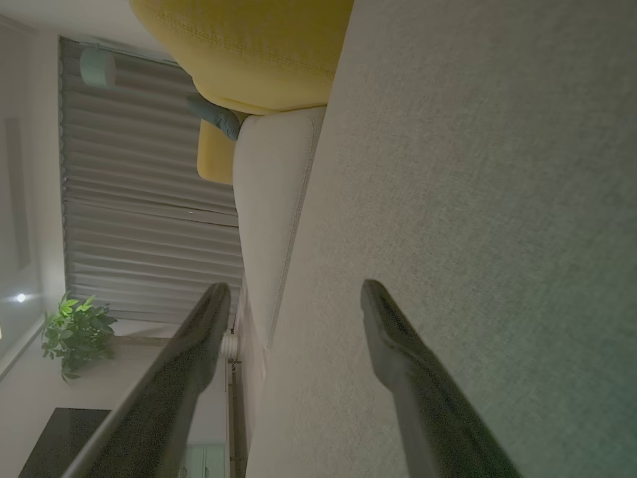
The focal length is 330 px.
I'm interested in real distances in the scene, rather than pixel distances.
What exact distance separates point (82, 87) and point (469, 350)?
4.118 metres

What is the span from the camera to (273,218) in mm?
712

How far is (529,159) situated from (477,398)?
97mm

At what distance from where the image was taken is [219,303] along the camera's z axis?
3.67 inches

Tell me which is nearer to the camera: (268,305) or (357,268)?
(357,268)

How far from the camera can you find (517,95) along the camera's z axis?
13.9 centimetres

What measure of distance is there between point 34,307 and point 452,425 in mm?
4799

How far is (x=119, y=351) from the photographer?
329.9cm

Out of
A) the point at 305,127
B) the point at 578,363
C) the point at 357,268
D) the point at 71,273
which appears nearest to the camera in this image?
the point at 578,363

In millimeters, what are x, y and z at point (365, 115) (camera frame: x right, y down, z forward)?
(36, -95, 263)

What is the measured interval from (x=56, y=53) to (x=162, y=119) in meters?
1.080

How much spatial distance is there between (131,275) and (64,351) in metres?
1.104

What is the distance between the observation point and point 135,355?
3323mm

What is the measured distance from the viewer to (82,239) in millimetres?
3522

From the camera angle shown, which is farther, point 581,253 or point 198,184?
point 198,184

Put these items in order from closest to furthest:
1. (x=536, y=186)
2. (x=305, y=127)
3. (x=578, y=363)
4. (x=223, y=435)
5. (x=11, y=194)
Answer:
(x=578, y=363) → (x=536, y=186) → (x=305, y=127) → (x=223, y=435) → (x=11, y=194)

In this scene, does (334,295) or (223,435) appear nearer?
(334,295)

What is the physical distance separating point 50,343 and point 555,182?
13.091 feet

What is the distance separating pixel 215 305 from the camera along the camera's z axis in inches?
3.61

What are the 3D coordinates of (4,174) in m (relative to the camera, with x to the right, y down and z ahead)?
(-2.885, -0.604, 2.762)

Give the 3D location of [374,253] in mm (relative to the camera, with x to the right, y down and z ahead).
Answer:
(36, 9, 214)

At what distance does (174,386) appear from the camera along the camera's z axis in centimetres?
6.7

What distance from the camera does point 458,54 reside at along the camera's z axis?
0.571 ft
